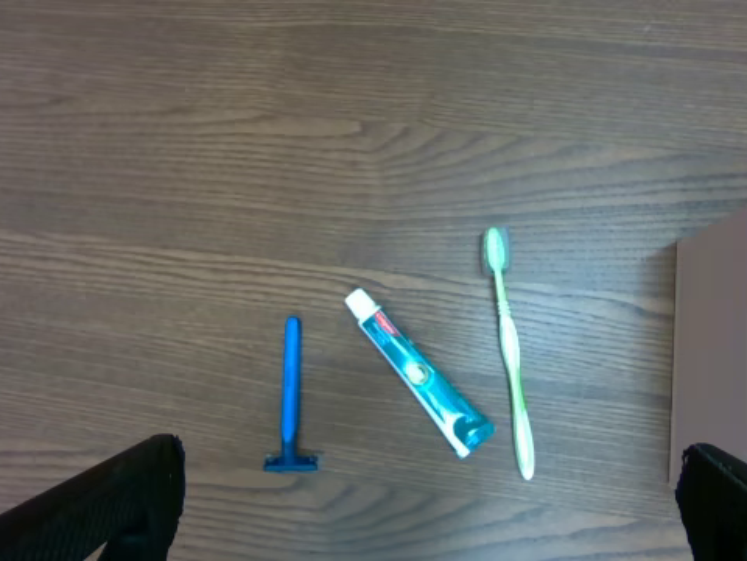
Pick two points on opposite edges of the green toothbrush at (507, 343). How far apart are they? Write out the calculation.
Physical size ≈ 18.6 cm
Opposite edges: (493, 227), (525, 479)
Size in pixels = √((525 − 493)² + (479 − 227)²) = 254 px
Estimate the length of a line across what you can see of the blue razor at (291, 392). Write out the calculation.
Physical size ≈ 11.2 cm
Opposite edges: (291, 317), (291, 469)
Size in pixels = 469 − 317 = 152 px
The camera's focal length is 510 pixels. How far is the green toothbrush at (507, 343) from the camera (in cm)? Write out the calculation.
Distance = focal length × physical size ÷ size in pixels = 510 × 18.6 ÷ 254 = 37.3 cm
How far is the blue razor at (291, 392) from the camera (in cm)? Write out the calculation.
Distance = focal length × physical size ÷ size in pixels = 510 × 11.2 ÷ 152 = 37.6 cm
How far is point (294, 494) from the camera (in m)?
0.377
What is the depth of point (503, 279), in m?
0.395
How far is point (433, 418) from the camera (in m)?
0.375
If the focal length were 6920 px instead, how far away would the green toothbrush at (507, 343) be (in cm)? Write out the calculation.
Distance = focal length × physical size ÷ size in pixels = 6920 × 18.6 ÷ 254 = 506.7 cm
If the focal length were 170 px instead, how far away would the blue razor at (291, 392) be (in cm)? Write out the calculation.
Distance = focal length × physical size ÷ size in pixels = 170 × 11.2 ÷ 152 = 12.5 cm
